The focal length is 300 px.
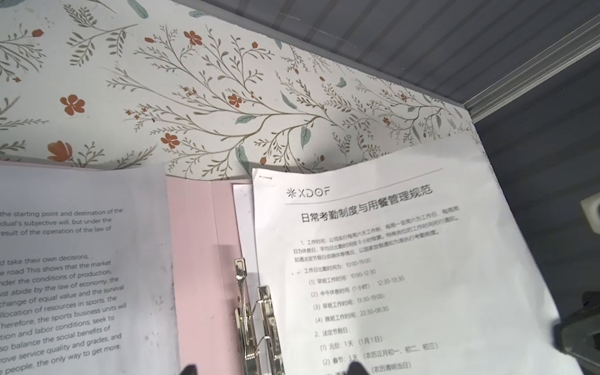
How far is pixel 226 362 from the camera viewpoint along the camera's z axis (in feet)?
0.68

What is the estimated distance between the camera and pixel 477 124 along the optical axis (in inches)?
30.07

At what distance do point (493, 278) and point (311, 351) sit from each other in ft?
0.50

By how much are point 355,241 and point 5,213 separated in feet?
0.85

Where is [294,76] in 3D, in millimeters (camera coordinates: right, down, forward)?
(-9, -131, 394)

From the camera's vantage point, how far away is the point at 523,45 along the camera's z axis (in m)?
0.62

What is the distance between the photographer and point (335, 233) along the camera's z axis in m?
0.28

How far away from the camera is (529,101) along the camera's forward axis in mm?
688

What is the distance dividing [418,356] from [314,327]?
0.267ft

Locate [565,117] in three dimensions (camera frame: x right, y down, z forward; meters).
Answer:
(0.506, -0.122, 0.640)

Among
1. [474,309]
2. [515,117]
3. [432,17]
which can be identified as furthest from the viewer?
[515,117]

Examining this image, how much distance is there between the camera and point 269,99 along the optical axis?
1.153 ft

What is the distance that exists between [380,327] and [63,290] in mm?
232

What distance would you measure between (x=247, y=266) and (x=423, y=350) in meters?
0.15

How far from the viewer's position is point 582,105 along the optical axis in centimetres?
62.2

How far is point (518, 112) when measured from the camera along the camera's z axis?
2.303 ft

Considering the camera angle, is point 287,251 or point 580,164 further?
point 580,164

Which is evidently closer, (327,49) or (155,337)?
(155,337)

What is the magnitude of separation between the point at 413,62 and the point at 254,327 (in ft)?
1.75

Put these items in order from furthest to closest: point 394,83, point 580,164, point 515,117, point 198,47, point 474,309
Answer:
point 515,117 → point 580,164 → point 394,83 → point 198,47 → point 474,309

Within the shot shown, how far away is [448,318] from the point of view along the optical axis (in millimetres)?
239

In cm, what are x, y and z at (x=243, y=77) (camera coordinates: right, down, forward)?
(-6.5, -11.4, 34.0)

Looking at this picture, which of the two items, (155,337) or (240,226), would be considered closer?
(155,337)
